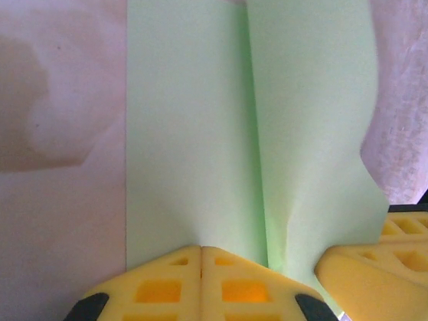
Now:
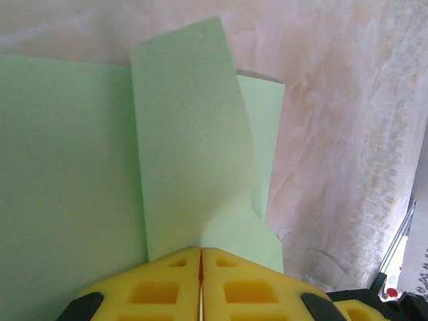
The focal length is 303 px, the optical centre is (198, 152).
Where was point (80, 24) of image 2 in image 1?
out of view
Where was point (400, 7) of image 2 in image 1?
out of view
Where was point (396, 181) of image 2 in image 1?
[419, 169]
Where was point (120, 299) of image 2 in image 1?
on the gripper
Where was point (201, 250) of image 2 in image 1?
on the gripper
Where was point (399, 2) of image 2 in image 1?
out of view
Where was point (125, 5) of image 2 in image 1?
out of view
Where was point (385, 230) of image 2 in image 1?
hidden
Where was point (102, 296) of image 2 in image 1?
on the gripper
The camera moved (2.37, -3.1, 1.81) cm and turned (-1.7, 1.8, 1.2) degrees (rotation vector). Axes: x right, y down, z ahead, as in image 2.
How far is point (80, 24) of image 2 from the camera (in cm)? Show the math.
In image 1: out of view, so can't triangulate
Depth ≈ 5.6 cm
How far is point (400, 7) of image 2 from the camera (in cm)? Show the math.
In image 1: out of view, so can't triangulate
Depth ≈ 21.3 cm
